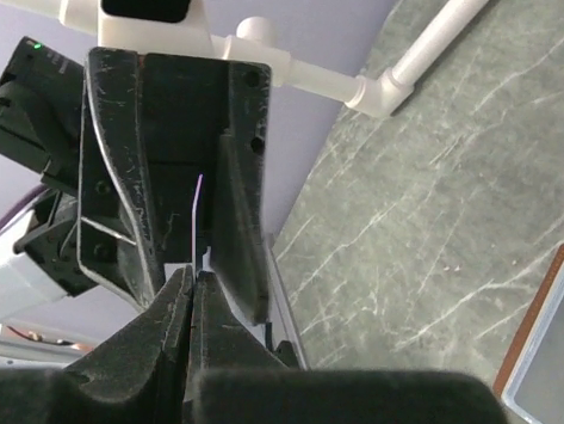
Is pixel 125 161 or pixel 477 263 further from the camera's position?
pixel 477 263

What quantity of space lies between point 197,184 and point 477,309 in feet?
0.78

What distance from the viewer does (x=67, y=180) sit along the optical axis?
0.31 metres

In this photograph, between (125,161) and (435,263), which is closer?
(125,161)

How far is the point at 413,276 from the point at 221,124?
0.27m

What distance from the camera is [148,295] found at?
18.2cm

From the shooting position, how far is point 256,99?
0.24m

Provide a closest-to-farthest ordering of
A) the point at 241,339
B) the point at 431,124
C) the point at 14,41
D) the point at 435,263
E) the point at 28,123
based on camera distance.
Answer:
the point at 241,339 < the point at 28,123 < the point at 435,263 < the point at 431,124 < the point at 14,41

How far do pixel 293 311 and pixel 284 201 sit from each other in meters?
0.17

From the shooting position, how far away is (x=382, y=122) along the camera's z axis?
565 mm

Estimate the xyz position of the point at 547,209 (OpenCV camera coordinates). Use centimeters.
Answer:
(16.7, -0.1, 35.0)

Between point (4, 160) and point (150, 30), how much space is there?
46.4 cm

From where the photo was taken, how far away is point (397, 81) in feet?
1.69

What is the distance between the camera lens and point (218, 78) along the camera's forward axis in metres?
0.24

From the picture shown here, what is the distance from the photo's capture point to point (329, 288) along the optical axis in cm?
57.3

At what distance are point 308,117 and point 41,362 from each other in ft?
1.63

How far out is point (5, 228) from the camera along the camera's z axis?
353 millimetres

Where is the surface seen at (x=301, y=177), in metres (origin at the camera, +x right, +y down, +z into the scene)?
(0.023, -0.047, 0.714)

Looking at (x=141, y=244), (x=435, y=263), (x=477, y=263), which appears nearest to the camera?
(x=141, y=244)

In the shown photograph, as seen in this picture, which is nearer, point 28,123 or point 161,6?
point 161,6

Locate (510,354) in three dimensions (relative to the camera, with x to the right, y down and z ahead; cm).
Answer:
(14.1, 8.8, 34.1)

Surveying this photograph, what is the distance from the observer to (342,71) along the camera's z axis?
2.138ft

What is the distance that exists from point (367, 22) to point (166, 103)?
1.489 feet
